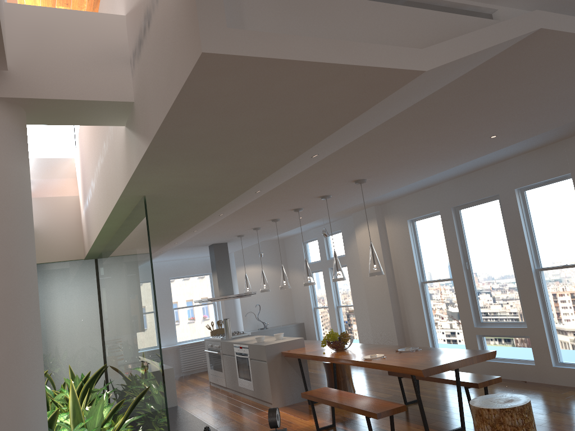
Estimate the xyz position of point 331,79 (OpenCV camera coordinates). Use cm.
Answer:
(16, -50, 184)

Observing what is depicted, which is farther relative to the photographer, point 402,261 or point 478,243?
point 402,261

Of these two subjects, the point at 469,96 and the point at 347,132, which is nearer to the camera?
the point at 347,132

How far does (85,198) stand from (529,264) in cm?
524

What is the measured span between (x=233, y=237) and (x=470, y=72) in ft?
20.5

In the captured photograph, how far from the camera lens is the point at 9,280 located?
7.11 ft

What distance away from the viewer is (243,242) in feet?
31.4

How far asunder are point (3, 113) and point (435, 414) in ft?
16.1

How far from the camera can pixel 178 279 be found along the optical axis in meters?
11.4

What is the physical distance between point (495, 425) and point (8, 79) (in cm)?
397

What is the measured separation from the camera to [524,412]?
382 centimetres

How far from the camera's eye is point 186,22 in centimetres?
162

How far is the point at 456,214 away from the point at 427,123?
3895mm

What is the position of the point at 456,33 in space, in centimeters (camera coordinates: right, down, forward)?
(75, -80, 220)

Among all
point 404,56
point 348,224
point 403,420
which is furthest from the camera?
point 348,224

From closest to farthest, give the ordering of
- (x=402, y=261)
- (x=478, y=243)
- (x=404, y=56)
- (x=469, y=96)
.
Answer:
(x=404, y=56) < (x=469, y=96) < (x=478, y=243) < (x=402, y=261)

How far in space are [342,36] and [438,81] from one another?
2.46 ft

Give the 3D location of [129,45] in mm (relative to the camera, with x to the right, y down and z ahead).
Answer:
(-810, -873, 2552)

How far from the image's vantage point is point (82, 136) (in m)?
5.37

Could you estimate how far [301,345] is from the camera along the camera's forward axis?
22.8 ft

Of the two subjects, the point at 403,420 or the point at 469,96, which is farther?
the point at 403,420

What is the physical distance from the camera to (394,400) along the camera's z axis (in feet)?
20.0

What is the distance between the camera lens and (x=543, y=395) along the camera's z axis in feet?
17.8
